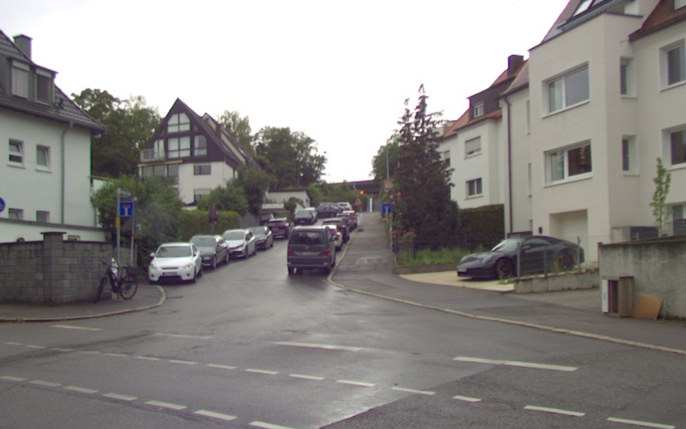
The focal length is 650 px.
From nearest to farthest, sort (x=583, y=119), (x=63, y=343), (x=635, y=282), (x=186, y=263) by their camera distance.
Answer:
(x=63, y=343) → (x=635, y=282) → (x=186, y=263) → (x=583, y=119)

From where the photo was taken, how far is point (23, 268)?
17028 millimetres

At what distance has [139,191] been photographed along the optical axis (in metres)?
26.6

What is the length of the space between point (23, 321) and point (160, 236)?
13495mm

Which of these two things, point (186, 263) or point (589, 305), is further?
point (186, 263)

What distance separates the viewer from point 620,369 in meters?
7.83

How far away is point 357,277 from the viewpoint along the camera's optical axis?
26602 millimetres

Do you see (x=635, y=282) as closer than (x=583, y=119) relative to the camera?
Yes

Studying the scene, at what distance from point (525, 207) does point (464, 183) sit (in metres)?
15.0

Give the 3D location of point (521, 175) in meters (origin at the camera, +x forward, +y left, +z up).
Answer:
(33.40, -8.72, 1.86)

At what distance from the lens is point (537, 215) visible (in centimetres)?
2989

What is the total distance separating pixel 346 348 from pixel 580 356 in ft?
10.5

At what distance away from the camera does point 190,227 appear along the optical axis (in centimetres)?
3412

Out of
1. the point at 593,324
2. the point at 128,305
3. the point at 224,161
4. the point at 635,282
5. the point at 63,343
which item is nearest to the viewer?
the point at 63,343

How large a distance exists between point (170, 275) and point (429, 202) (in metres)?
13.6

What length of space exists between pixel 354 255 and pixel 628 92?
16017 millimetres

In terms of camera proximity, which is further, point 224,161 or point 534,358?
point 224,161

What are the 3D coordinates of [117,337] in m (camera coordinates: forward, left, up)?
(11.56, 4.20, -2.23)

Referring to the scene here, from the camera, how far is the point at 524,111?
109 ft

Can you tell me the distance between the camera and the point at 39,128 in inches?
1085

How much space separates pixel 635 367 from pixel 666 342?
2.20m

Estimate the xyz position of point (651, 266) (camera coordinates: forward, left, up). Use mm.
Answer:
(13583, -6078, -1031)

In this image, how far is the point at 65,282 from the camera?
16.9 metres
